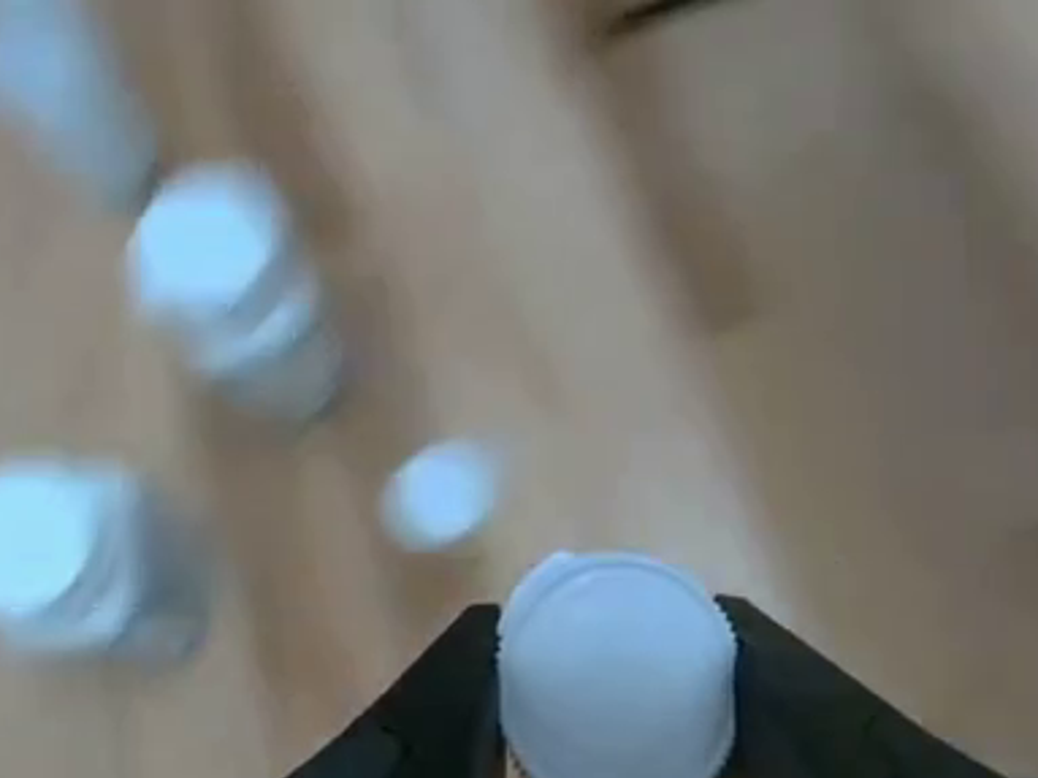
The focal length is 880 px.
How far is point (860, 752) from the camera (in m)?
0.067
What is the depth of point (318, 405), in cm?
31.0
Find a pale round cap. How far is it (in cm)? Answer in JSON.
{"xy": [616, 638], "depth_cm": 9.5}
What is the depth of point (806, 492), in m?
0.303
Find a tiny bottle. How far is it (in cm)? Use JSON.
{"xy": [58, 90], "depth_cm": 30.6}
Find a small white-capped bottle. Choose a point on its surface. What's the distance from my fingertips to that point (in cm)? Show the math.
Where the fingertips would meet: pixel (580, 646), depth ≈ 10.9 cm
Small white-capped bottle: pixel (226, 280), depth ≈ 23.9 cm
Ahead = object depth − fingertip depth = 23.9 − 10.9 = 13.0 cm
Right of the fingertips ≈ -8.4 cm
Down from the fingertips ≈ -7.8 cm
Total distance = √(ahead² + right² + down²) = √(13.0² + (-8.4)² + (-7.8)²) = 17.3 cm
